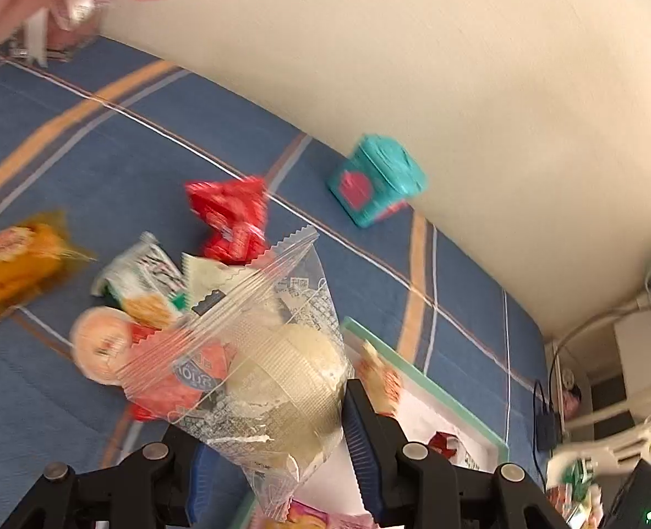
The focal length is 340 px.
The estimated depth of the spot at pixel column 10, row 377 from the camera is 13.9 centimetres.
Taking depth into account, the spot at pixel column 10, row 377 and the spot at pixel column 351, row 407 are 21.8 centimetres apart.
The spot at pixel column 293, row 119 and the spot at pixel column 122, row 180 are 28.7 centimetres apart.
As for the spot at pixel column 122, row 180 and the spot at pixel column 222, row 156, the farther away is the spot at pixel column 222, row 156.
The spot at pixel column 293, row 119 sits 47.2 centimetres from the camera.
Measured from the camera, the spot at pixel column 408, row 147 is 47.3 centimetres away.
The range offset of the spot at pixel column 351, row 59 beyond the spot at pixel column 351, row 407 is 30.1 centimetres.
The straight-line distance between the spot at pixel column 222, row 156 and the spot at pixel column 351, row 59 is 22.9 centimetres.
